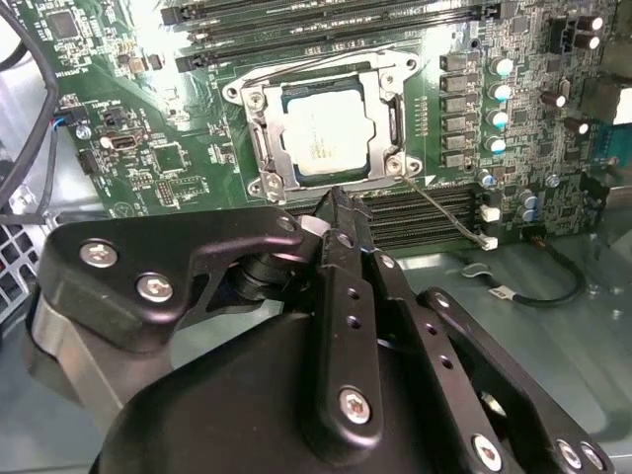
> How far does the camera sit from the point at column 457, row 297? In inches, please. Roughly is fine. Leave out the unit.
9
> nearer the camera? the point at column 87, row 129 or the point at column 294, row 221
point at column 294, row 221
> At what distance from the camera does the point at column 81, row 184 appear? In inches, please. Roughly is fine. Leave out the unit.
10
